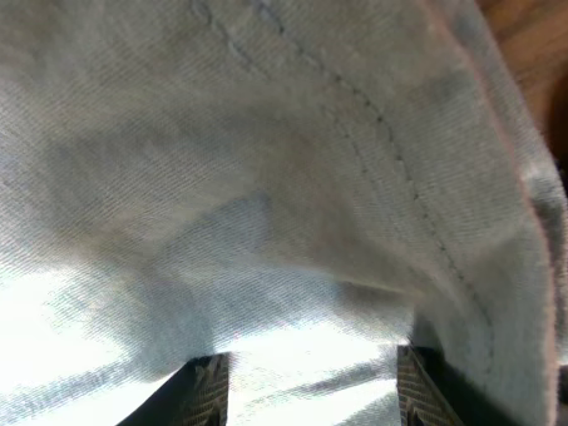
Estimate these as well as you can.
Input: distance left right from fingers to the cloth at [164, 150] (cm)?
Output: left: 2.3 cm
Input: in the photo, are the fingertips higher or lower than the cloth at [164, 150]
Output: lower
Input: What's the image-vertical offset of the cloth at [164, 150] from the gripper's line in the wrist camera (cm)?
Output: up: 5.4 cm
